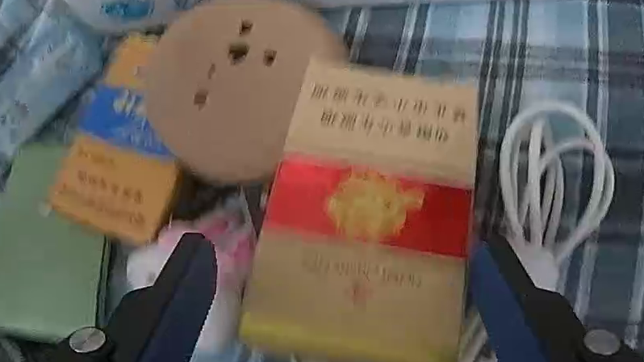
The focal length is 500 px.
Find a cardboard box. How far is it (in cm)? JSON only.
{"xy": [365, 237], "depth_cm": 11.6}
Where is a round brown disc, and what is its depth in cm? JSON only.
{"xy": [226, 73], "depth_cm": 18.4}
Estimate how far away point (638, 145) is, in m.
0.159
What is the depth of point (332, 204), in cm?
12.1
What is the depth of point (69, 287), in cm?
17.3
